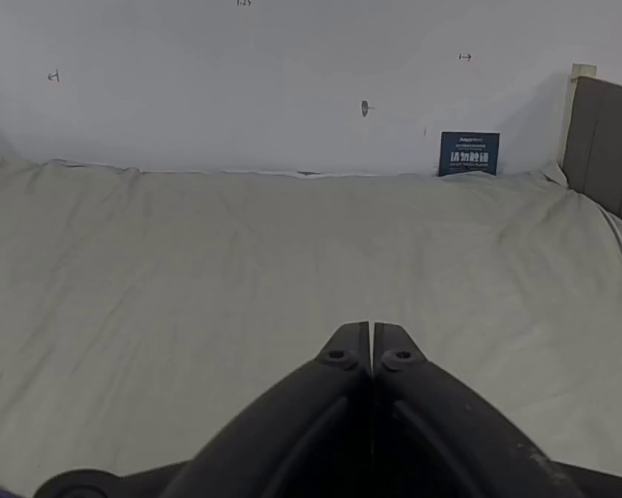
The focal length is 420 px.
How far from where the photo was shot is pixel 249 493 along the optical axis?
59 mm

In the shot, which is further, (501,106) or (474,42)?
(501,106)

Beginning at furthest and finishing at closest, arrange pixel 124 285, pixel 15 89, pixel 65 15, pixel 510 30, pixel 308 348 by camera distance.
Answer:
pixel 15 89, pixel 65 15, pixel 510 30, pixel 124 285, pixel 308 348

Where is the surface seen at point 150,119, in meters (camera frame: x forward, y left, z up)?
(1.155, 0.485, 0.356)

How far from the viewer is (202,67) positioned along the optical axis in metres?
1.070

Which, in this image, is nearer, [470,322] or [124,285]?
[470,322]

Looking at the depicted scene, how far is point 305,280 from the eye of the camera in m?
0.683

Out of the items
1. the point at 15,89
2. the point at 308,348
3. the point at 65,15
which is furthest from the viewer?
the point at 15,89

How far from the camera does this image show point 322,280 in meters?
0.684

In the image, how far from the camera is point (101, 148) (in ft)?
3.982

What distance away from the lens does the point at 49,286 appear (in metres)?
0.634

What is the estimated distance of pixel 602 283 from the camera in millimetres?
588

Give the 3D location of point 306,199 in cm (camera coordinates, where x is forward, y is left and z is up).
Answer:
(98.2, 1.1, 11.5)

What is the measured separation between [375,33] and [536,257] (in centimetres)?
70.6

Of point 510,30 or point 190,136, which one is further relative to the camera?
point 190,136

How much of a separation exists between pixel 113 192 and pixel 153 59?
0.401m

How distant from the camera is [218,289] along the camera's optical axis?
665 mm

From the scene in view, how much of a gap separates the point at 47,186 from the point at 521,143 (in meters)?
1.339

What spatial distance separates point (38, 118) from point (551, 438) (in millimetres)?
1532

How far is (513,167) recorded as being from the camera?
114.1cm

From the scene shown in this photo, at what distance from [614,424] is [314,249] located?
55.5 centimetres

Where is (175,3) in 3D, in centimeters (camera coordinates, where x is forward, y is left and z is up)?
(98.8, 39.9, 64.1)

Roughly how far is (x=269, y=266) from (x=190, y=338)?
0.209 meters
